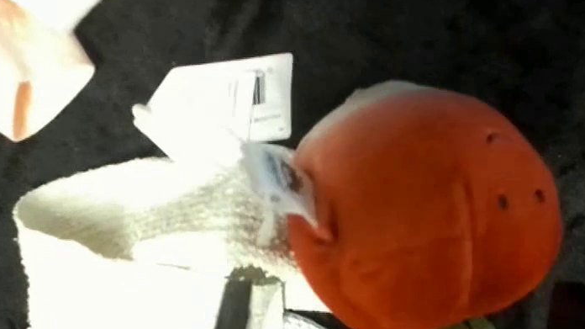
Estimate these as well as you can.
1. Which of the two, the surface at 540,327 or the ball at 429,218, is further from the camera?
surface at 540,327
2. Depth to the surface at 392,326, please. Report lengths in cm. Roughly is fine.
14
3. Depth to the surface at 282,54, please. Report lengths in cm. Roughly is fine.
21
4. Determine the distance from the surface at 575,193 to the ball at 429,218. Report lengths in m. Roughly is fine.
0.12
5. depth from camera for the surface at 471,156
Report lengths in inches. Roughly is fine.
6
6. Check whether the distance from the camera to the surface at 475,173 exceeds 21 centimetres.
no
